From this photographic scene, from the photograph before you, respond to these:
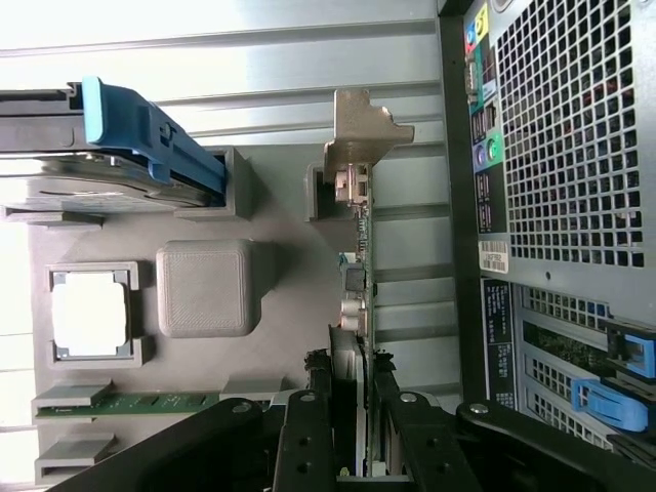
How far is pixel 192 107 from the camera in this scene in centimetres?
26.1

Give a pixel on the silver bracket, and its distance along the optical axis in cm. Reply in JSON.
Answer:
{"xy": [361, 128], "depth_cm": 11.5}

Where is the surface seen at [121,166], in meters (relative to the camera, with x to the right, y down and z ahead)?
(-0.061, -0.025, 0.119)

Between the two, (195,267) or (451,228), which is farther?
(451,228)

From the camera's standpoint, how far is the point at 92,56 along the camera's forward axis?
261 millimetres

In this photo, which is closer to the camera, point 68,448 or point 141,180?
point 141,180

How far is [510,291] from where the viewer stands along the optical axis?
250 millimetres

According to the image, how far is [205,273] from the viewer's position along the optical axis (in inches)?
4.62

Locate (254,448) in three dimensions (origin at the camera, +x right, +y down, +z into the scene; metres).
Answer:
(-0.017, 0.047, 0.096)

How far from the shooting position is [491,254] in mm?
230

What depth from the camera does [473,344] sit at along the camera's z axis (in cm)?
25.0

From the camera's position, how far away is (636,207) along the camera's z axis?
123 millimetres

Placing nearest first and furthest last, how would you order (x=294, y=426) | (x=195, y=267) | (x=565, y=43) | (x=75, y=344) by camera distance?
1. (x=294, y=426)
2. (x=195, y=267)
3. (x=565, y=43)
4. (x=75, y=344)

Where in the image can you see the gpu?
[359,256]

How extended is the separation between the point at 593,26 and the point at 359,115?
0.302 ft

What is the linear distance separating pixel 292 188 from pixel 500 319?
0.154 meters

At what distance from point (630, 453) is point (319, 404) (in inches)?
4.31

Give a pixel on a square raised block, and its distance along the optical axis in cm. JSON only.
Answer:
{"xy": [205, 286], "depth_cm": 11.7}

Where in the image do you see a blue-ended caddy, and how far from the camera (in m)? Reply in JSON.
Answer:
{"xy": [145, 133], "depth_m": 0.112}

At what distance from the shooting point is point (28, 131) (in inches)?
4.17

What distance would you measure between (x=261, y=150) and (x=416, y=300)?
0.459ft
